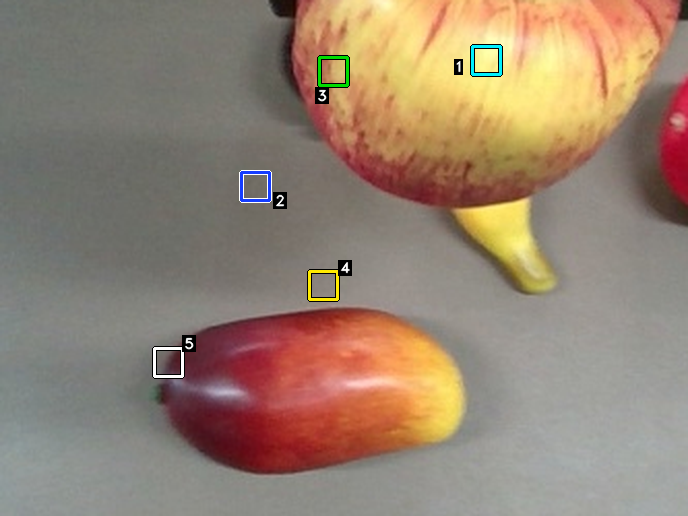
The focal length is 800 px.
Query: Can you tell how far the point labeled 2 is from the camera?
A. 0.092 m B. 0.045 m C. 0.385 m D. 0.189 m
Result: C. 0.385 m
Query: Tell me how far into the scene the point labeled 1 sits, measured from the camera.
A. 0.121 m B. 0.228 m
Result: A. 0.121 m
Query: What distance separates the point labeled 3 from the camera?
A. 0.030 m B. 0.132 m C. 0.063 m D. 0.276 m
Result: B. 0.132 m
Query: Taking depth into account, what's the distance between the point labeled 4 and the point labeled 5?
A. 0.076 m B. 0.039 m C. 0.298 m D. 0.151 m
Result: A. 0.076 m
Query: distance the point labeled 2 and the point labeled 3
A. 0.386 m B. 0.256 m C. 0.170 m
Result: B. 0.256 m
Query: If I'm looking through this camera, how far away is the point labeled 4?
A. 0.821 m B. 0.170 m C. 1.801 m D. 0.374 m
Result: D. 0.374 m
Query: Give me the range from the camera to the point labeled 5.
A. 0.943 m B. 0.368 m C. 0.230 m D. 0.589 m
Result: B. 0.368 m
